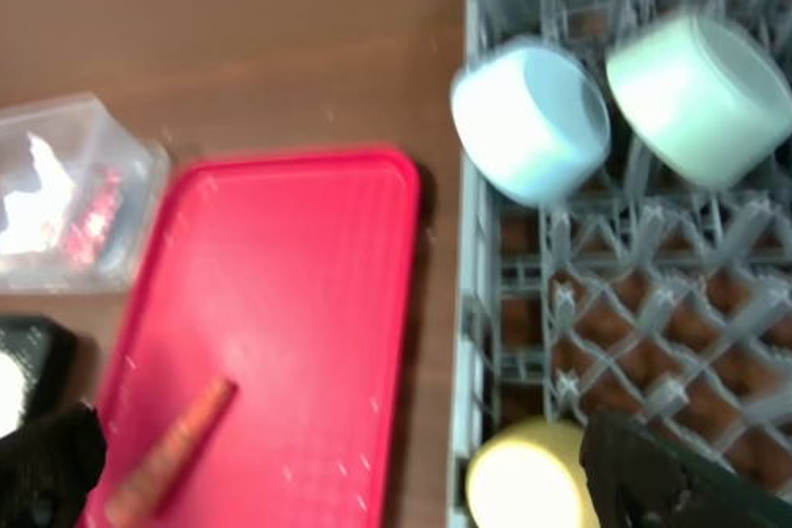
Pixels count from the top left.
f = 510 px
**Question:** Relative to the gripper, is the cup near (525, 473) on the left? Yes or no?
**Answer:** no

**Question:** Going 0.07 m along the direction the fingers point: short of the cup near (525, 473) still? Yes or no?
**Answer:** yes

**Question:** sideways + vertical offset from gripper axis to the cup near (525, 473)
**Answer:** 0.095 m right / 0.145 m down

